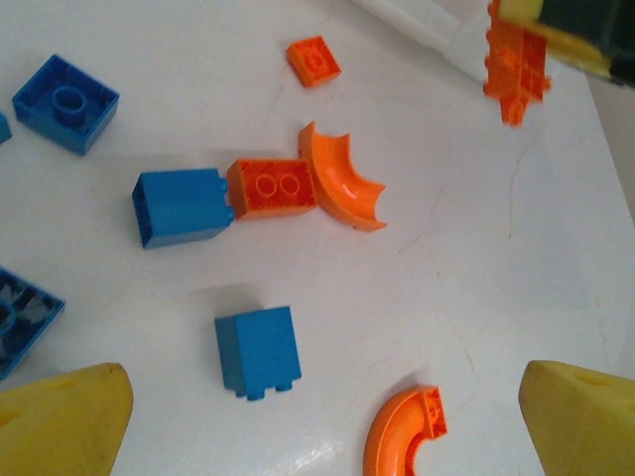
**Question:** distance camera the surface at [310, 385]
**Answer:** 0.237 meters

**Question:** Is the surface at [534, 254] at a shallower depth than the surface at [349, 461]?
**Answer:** no

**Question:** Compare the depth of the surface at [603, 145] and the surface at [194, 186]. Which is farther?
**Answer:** the surface at [603, 145]

